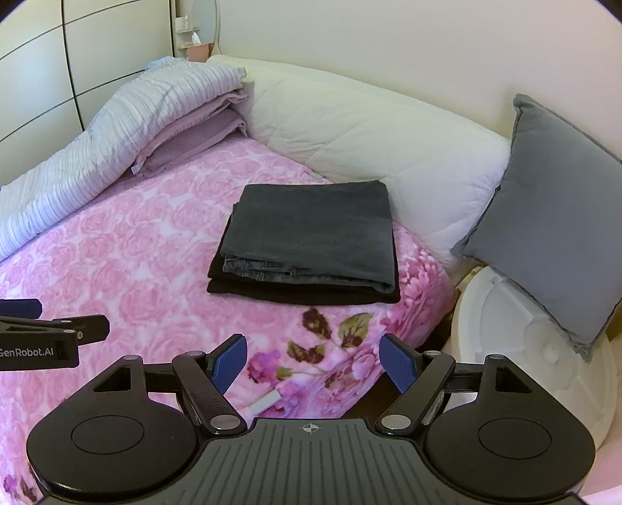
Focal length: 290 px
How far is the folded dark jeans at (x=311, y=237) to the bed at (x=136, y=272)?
~400 millimeters
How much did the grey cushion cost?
Can't tell from the photo
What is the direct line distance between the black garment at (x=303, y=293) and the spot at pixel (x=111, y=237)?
~551 millimeters
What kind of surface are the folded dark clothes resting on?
They are on a bed covered with a pink floral sheet.
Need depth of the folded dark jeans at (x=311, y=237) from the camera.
~514 millimeters
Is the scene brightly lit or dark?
Brightly lit
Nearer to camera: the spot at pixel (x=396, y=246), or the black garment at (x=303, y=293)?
the black garment at (x=303, y=293)
